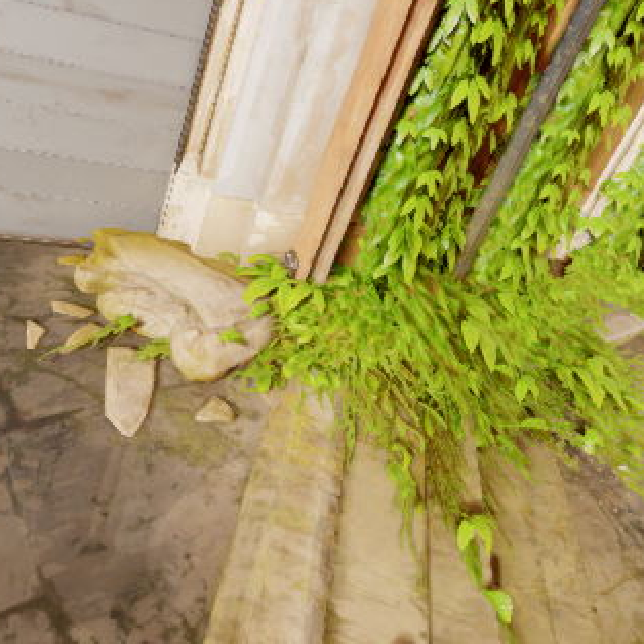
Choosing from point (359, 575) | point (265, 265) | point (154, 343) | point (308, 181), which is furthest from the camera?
point (265, 265)

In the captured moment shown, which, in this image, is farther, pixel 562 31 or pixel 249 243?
pixel 562 31

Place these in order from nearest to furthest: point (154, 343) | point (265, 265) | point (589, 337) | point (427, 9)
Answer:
point (427, 9), point (154, 343), point (265, 265), point (589, 337)

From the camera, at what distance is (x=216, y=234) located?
159 inches

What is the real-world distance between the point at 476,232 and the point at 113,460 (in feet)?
10.8

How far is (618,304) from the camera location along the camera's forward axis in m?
6.96

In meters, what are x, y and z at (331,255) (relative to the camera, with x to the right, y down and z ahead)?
(0.05, -0.43, 4.02)

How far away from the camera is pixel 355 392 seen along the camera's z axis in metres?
3.80

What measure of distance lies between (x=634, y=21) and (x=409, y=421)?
10.8 ft

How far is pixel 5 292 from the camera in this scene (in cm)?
352

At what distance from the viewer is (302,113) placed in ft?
11.8

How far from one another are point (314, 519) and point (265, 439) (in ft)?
1.56

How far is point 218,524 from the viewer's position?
2914mm

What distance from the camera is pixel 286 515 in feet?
9.82

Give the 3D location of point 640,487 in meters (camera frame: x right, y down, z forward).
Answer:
(2.23, 1.11, 4.92)

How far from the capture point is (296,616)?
105 inches

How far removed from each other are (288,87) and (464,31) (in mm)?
1030

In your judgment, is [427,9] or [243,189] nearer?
[427,9]

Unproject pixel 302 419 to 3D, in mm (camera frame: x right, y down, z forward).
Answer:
(-104, 470, 3467)

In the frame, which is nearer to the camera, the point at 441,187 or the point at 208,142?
the point at 208,142

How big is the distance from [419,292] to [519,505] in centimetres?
140

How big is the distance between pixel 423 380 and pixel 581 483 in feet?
5.37

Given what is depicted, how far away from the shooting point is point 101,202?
392 centimetres
